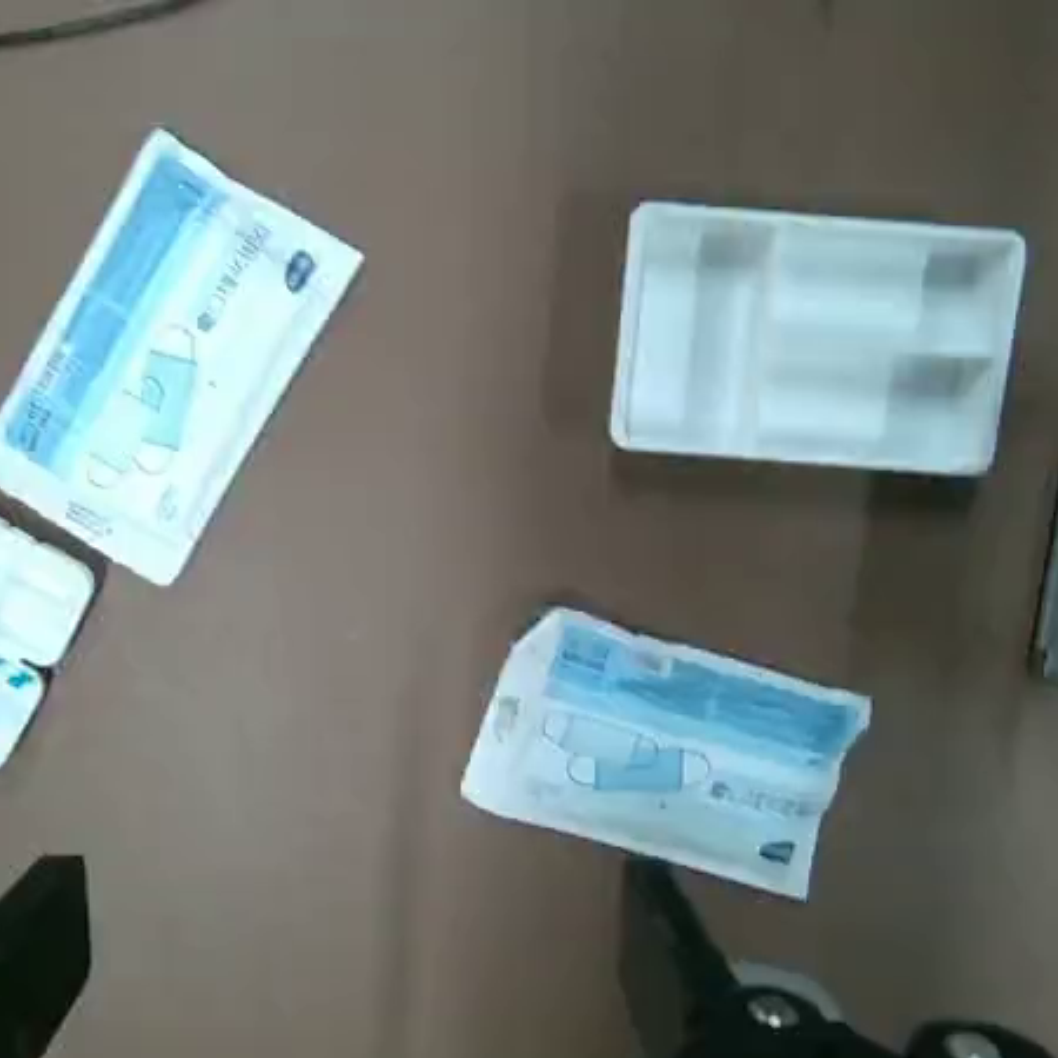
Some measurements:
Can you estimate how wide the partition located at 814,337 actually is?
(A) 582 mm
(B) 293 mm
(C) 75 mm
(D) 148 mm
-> (D)
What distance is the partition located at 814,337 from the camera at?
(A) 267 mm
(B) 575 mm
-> (B)
